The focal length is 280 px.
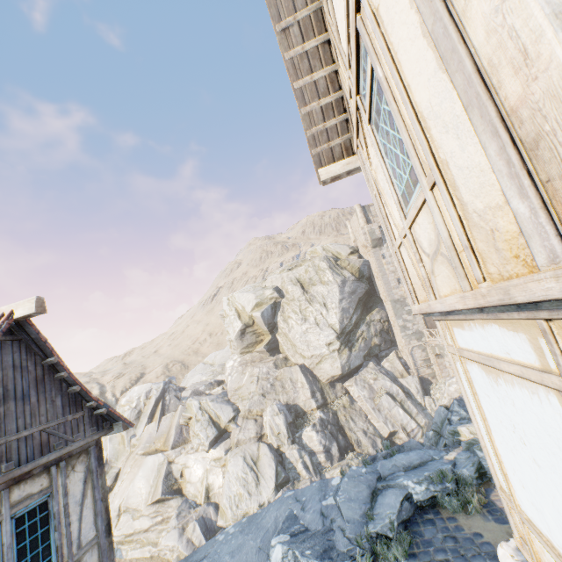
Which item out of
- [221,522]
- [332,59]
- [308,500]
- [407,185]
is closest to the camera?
[407,185]

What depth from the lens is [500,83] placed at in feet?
3.98

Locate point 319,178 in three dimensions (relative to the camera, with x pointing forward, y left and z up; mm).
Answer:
(5742, -781, 2091)

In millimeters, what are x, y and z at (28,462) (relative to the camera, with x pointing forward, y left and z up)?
(5160, 4636, -3330)

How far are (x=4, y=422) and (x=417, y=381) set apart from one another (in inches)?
1274

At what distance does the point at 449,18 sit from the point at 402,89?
799 mm

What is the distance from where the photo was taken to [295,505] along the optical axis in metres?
6.76

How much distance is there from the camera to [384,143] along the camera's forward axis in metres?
3.21

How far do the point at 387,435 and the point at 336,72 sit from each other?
29.6 m

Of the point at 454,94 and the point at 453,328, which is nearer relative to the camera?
the point at 454,94

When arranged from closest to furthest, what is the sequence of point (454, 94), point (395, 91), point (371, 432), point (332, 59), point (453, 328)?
1. point (454, 94)
2. point (395, 91)
3. point (453, 328)
4. point (332, 59)
5. point (371, 432)

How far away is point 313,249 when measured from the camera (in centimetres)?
4019

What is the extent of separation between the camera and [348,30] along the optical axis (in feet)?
11.6

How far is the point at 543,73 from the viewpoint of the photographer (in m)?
1.00

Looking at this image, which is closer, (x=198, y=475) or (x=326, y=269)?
(x=198, y=475)

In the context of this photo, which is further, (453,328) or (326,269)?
(326,269)

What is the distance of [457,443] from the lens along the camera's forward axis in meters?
8.27

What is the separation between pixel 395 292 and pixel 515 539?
1224 inches

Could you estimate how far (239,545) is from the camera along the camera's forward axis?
19.9ft

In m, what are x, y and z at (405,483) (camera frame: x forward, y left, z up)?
(6.32, -2.79, -4.55)

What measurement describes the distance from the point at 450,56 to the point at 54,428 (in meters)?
8.15

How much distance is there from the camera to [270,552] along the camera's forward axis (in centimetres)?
529

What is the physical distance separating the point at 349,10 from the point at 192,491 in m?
30.3
